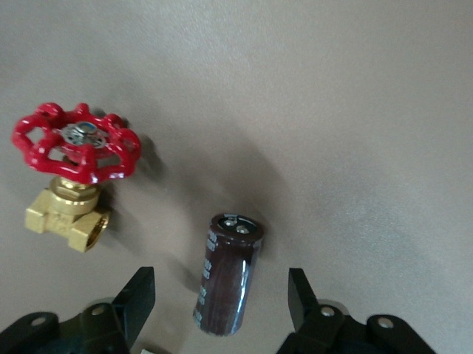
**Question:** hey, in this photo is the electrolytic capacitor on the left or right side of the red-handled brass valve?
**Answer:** Right.

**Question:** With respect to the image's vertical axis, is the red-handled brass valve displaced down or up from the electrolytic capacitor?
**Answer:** Up.

